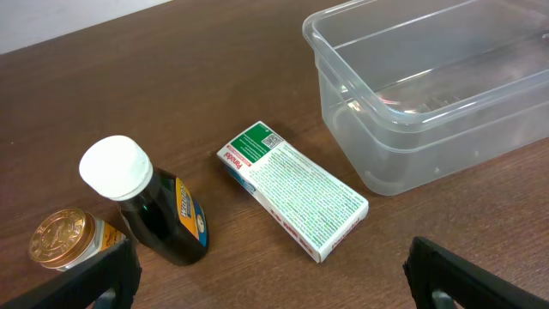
where's the white cap from the tool tip, lateral vertical and depth
No need to be exact. Don't use digits. Left: eight centimetres, then up: one centimetre, then forward: five centimetres
What's the camera depth reading for the bottle @ column 163, row 214? No need to be exact. Don't use digits. Sixteen centimetres
My fingers vs the bottle @ column 163, row 214: how far apart, left to right? No need to be exact. Don't use digits. Left: seven centimetres
How far away is the box @ column 315, row 206 from the hand's fingertips? No need to be exact. Don't use digits. Eleven centimetres
